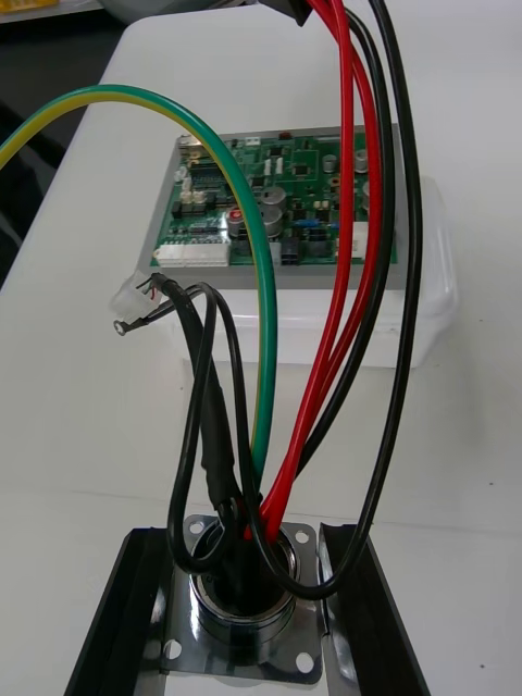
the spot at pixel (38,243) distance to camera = 55.4 cm
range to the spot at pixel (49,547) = 36.1 cm
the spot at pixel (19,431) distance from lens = 42.1 cm
